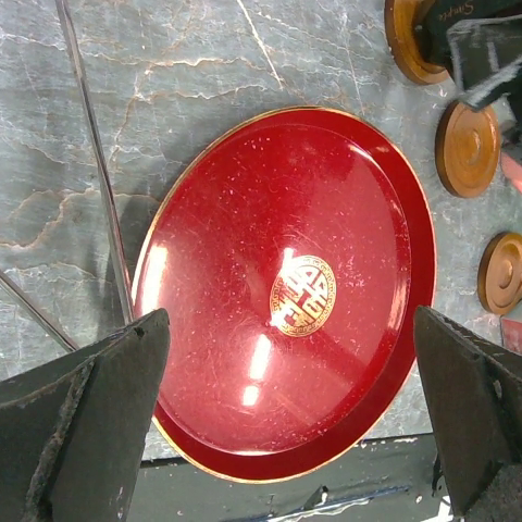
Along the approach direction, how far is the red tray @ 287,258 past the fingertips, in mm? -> Something like 146mm.
